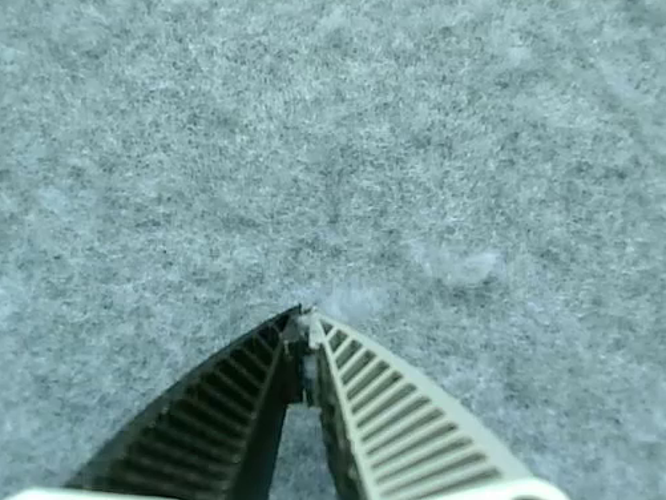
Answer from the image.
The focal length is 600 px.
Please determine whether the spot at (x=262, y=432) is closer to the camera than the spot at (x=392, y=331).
Yes.
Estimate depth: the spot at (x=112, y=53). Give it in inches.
7.6 inches.
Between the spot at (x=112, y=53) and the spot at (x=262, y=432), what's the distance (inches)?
5.5 inches.
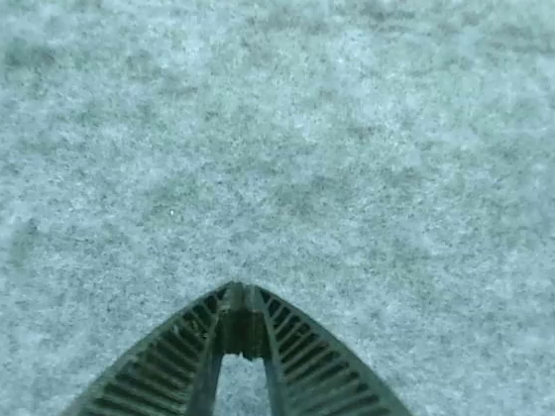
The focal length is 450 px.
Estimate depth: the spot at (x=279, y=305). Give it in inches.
4.6 inches.
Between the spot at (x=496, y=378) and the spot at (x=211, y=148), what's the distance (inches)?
4.6 inches.
